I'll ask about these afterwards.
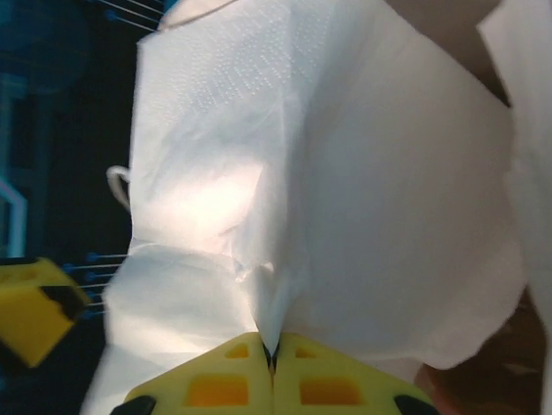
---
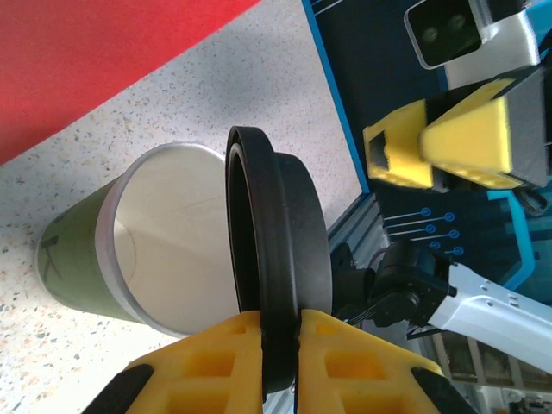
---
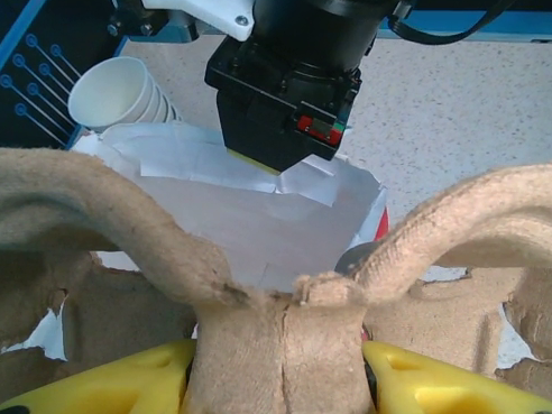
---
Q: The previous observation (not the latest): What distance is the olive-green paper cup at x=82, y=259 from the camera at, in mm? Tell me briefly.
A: Roughly 137 millimetres.
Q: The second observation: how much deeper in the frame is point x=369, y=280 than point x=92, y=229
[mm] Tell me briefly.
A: I'd say 277 millimetres.
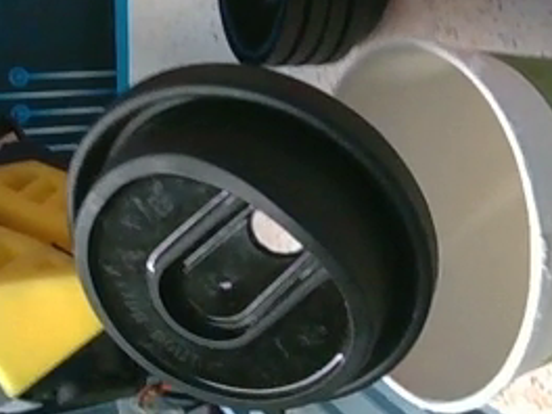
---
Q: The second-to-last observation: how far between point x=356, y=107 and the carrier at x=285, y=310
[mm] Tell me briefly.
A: I'd say 545 millimetres.
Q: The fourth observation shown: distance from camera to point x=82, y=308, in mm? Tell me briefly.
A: Maybe 204 millimetres.
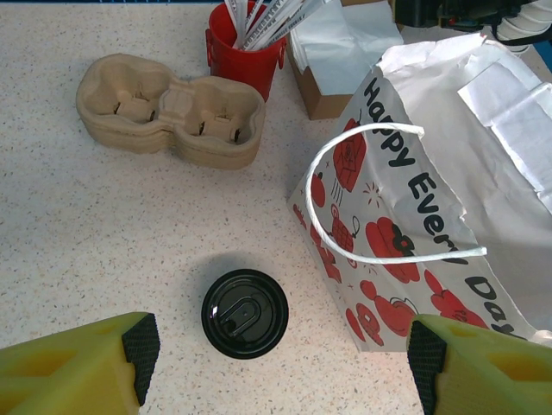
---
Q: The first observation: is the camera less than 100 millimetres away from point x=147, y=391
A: yes
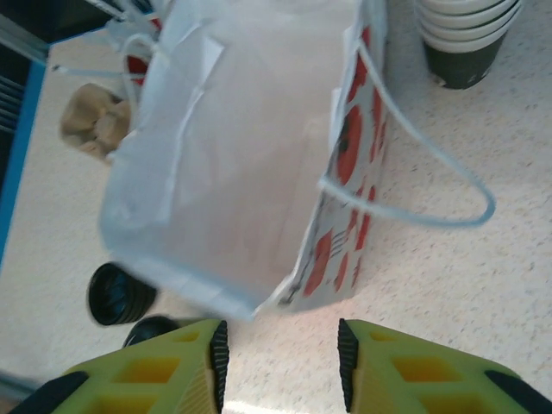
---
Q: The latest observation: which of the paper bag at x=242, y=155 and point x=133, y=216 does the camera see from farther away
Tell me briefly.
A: The farther one is the paper bag at x=242, y=155.
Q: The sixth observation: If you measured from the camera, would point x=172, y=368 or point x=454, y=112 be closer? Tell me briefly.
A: I'd say point x=172, y=368.
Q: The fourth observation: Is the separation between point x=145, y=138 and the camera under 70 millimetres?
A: no
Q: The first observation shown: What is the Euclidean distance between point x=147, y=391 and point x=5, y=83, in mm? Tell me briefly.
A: Straight line: 671 millimetres.
